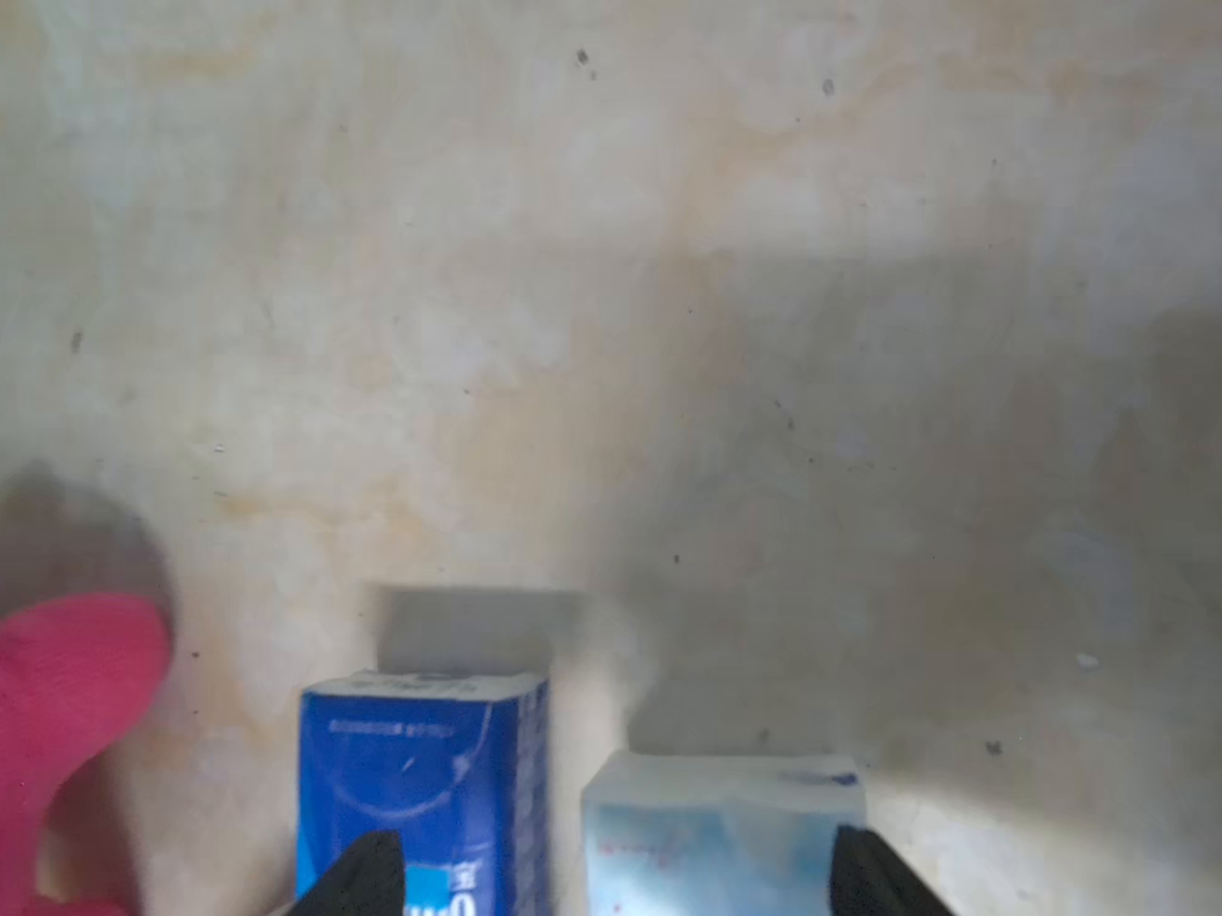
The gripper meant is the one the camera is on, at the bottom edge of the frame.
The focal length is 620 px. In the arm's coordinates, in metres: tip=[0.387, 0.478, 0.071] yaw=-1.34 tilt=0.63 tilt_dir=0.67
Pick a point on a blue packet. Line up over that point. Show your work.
Blue packet: at (421, 788)
Where the gripper would land: (622, 826)
Gap right in the image ≈ -0.042 m
Gap up in the image ≈ 0.003 m
Image right, in the arm's axes = (cos(yaw), sin(yaw)) = (cos(-1.34), sin(-1.34)) = (0.229, -0.973)
Image up, in the arm's axes = (-sin(yaw), cos(yaw)) = (0.973, 0.229)
Move = gap right * image right + gap up * image up = -0.042 * (0.229, -0.973) + 0.003 * (0.973, 0.229) = (-0.007, 0.042) m
Target = tip + move = (0.387, 0.478) + (-0.007, 0.042) = (0.380, 0.520) m
Distance to move = sqrt((-0.007)^2 + 0.042^2) = 0.043 m
Already lined up (within 0.02 m)? 0.043 >= 0.02, so no
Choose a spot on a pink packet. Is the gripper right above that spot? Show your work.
Pink packet: at (722, 863)
Where the gripper would land: (622, 826)
Gap right in the image ≈ 0.017 m
Gap up in the image ≈ -0.004 m
Image right, in the arm's axes = (cos(yaw), sin(yaw)) = (cos(-1.34), sin(-1.34)) = (0.229, -0.973)
Image up, in the arm's axes = (-sin(yaw), cos(yaw)) = (0.973, 0.229)
Move = gap right * image right + gap up * image up = 0.017 * (0.229, -0.973) + (-0.004) * (0.973, 0.229) = (0.000, -0.017) m
Target = tip + move = (0.387, 0.478) + (0.000, -0.017) = (0.387, 0.461) m
Distance to move = sqrt(0.000^2 + (-0.017)^2) = 0.017 m
Lined up (within 0.02 m)? 0.017 < 0.02, so yes
